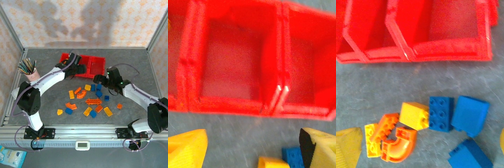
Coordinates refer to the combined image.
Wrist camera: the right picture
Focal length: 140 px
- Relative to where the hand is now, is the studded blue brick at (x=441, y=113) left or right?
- right
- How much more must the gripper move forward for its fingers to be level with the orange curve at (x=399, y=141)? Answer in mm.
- Approximately 101 millimeters.
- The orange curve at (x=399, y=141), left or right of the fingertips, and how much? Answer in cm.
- 5.5 centimeters to the left.
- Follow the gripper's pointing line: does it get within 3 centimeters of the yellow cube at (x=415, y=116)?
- no
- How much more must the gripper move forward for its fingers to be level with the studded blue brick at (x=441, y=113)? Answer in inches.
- Something like 3.3 inches.
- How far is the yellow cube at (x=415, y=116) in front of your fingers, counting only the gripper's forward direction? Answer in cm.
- Approximately 9.2 centimeters.
